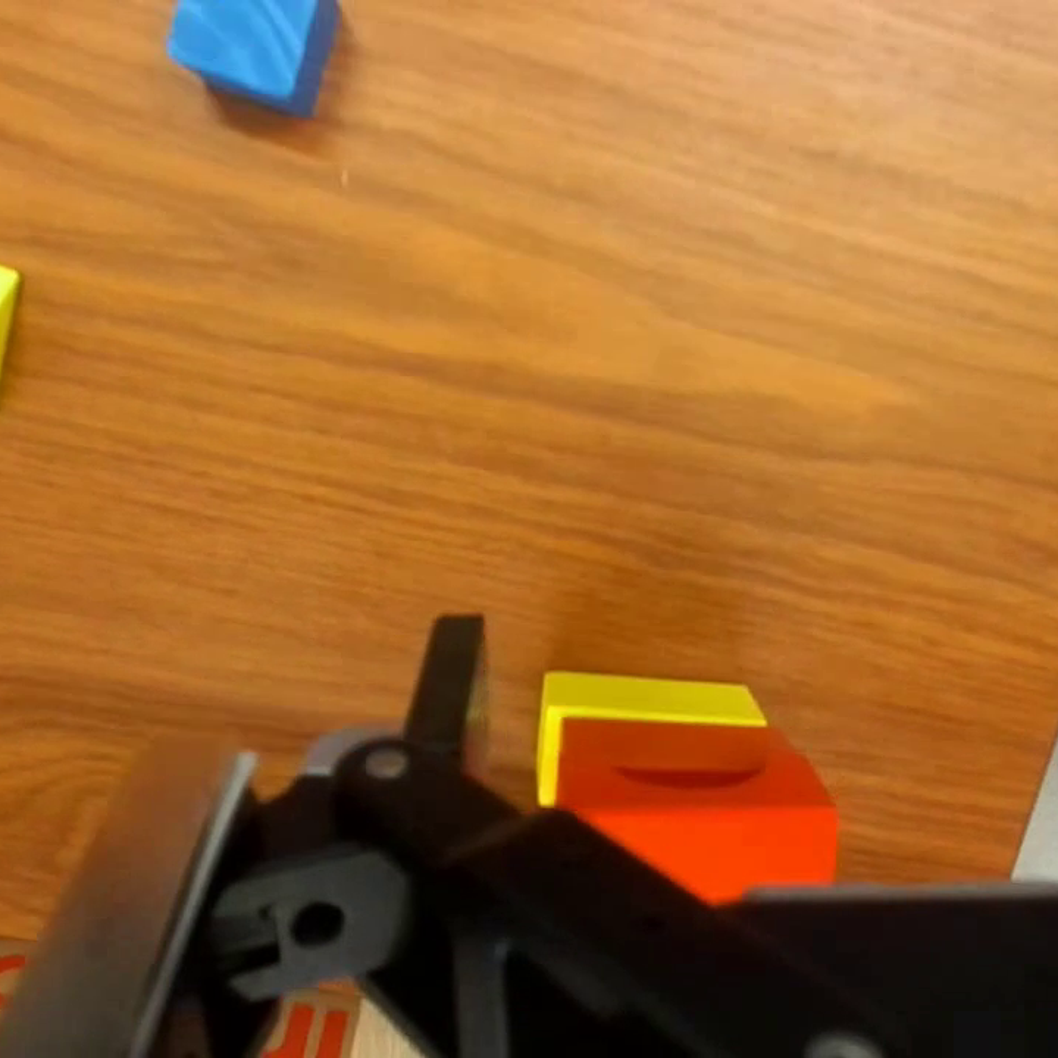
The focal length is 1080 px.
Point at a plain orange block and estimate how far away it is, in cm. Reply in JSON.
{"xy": [709, 798], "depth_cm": 25.2}
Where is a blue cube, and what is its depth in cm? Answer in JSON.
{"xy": [252, 46], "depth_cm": 25.2}
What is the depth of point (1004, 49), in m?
0.293
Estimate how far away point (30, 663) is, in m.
0.313
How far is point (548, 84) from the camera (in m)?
0.287
